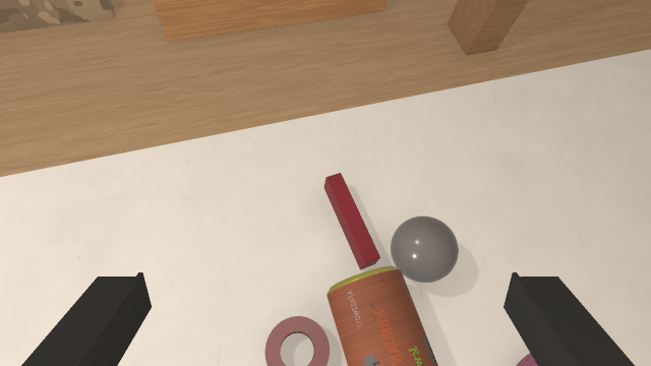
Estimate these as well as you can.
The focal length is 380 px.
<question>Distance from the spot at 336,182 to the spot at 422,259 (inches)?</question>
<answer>4.9</answer>
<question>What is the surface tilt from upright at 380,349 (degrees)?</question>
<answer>69</answer>
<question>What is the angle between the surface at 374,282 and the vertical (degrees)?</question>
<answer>89</answer>
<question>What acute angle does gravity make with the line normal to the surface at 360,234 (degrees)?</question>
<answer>0</answer>
